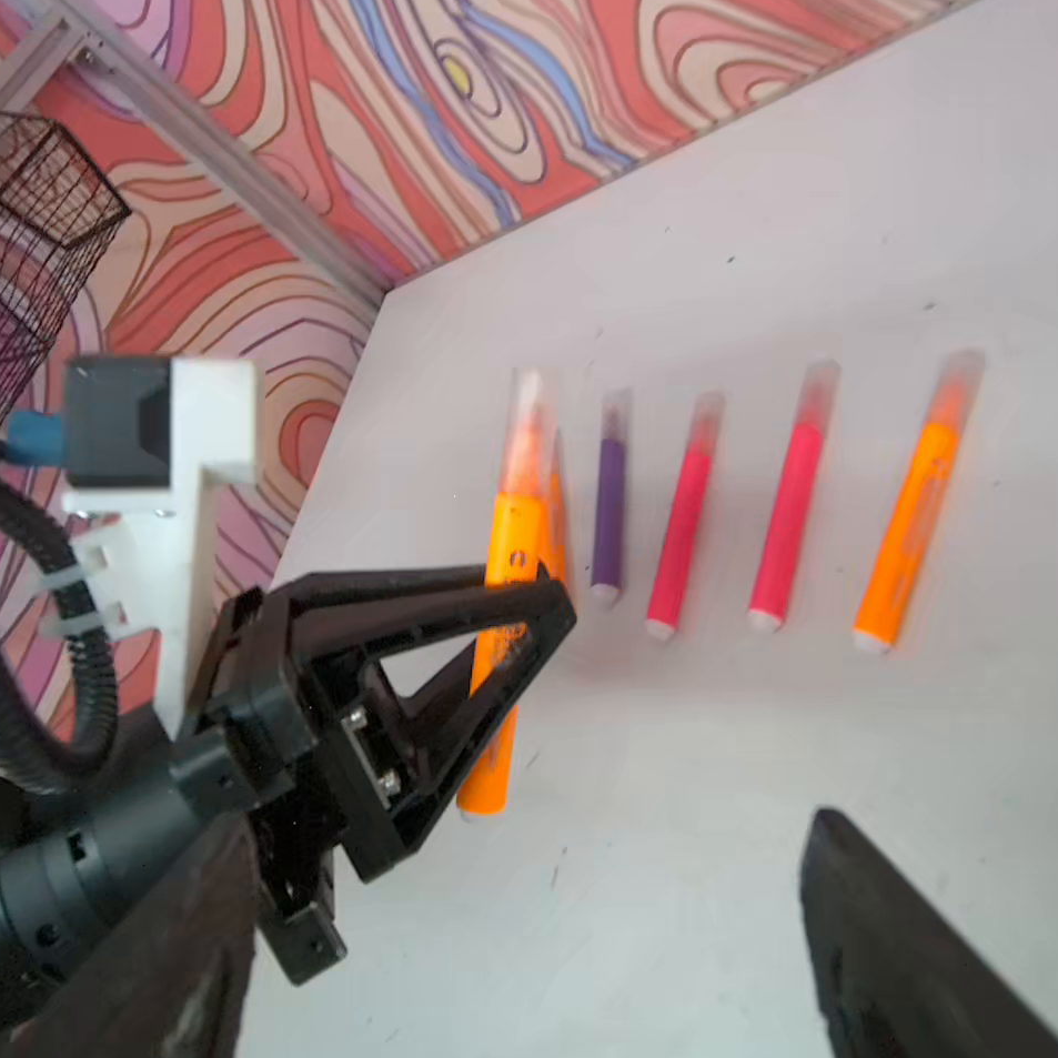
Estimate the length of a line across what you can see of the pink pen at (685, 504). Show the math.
Actual size ≈ 13.9 cm
Opposite edges: (658, 640), (709, 393)
Size in pixels = sqrt((709 - 658)^2 + (640 - 393)^2) = 252 px
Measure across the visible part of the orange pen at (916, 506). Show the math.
Actual size ≈ 14.2 cm
Opposite edges: (869, 650), (969, 351)
Size in pixels = sqrt((969 - 869)^2 + (650 - 351)^2) = 315 px
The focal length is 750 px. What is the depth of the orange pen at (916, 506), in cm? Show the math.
Distance = focal length * actual size / size in pixels = 750 * 14.2 / 315 = 33.8 cm
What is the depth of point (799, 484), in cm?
35.9
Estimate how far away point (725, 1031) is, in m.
0.274
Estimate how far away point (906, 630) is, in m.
0.303
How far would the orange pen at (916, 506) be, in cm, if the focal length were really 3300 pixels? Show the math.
Distance = focal length * actual size / size in pixels = 3300 * 14.2 / 315 = 148.8 cm
